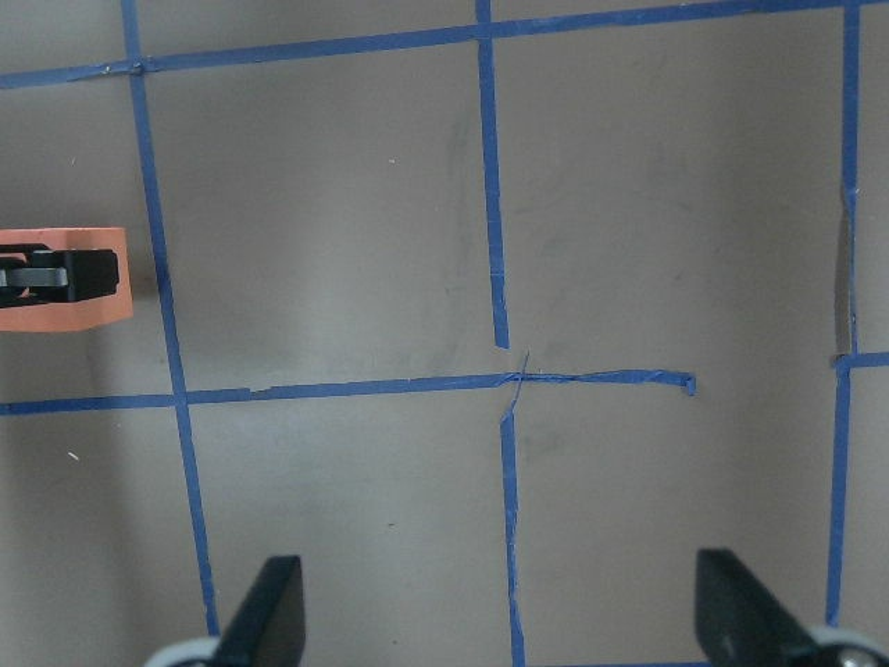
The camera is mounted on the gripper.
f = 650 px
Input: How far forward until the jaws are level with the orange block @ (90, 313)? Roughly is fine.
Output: 0.25 m or so.
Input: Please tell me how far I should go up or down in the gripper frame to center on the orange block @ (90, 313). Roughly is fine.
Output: It's 0.05 m up in the gripper's frame.
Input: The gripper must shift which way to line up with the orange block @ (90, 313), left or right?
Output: The answer is left.
